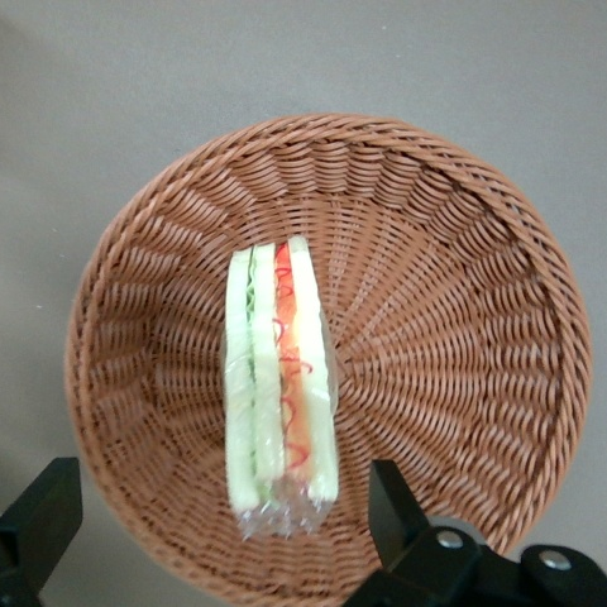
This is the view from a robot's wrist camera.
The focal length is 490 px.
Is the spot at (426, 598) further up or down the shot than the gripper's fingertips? down
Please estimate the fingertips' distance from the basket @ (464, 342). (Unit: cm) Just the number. 20.2
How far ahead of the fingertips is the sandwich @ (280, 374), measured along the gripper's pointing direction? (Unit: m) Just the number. 0.075
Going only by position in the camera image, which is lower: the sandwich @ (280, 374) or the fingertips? the fingertips
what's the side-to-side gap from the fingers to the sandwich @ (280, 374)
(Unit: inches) right: 0.8
